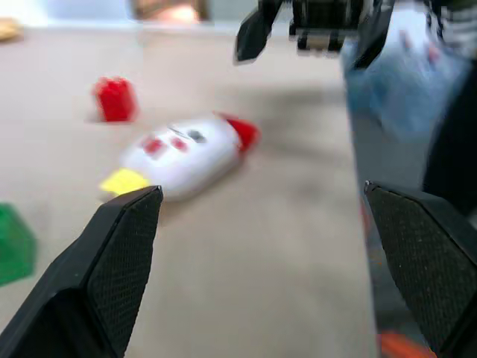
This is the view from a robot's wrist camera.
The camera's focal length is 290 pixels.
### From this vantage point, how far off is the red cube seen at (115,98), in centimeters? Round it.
About 31 centimeters.

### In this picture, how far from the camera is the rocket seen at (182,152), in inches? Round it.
Looks like 8 inches.

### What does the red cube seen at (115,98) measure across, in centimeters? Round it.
The red cube seen at (115,98): about 4 centimeters.

